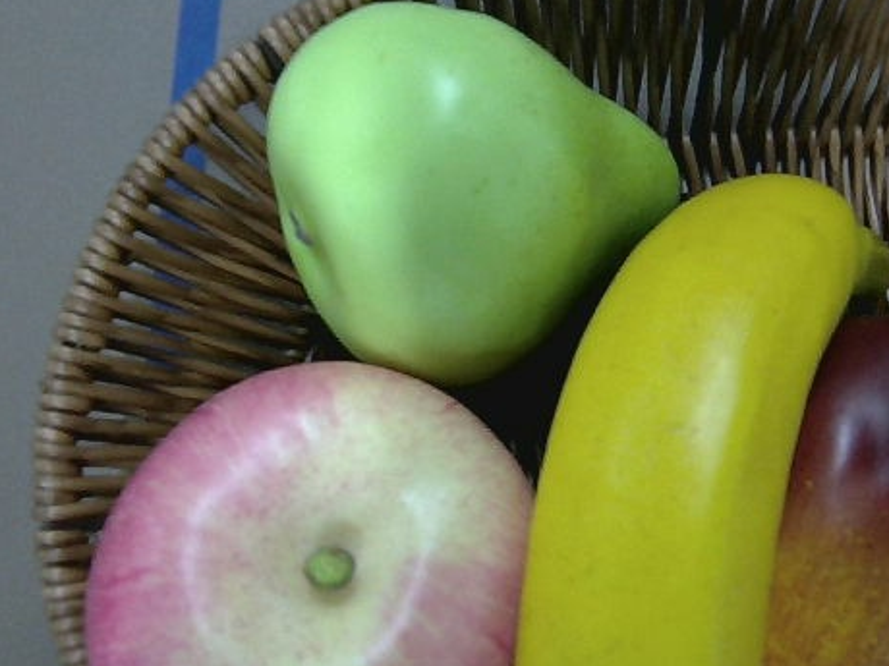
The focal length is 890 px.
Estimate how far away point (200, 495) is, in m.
0.141
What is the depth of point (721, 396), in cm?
13.9
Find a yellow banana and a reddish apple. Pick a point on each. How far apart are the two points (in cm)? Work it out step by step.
Yellow banana: pixel (688, 379), depth: about 14.0 cm
Reddish apple: pixel (302, 591), depth: about 13.9 cm
Offset in the image plane: about 6.9 cm
Depth offset = 14.0 - 13.9 = 0.1 cm
Distance = sqrt(offset in the image plane^2 + depth offset^2) = sqrt(6.9^2 + 0.1^2) = 6.9 cm
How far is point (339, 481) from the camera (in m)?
0.146
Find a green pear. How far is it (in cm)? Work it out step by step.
Position in the image: (462, 186)
Edges: (304, 43), (569, 308)
Size in the image = sqrt((569 - 304)^2 + (308 - 43)^2) = 375 px
Physical size: about 6.8 cm
Depth = focal length * physical size / size in the image = 890 * 6.8 / 375 = 16.1 cm
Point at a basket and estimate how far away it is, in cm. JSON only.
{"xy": [860, 60], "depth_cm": 21.1}
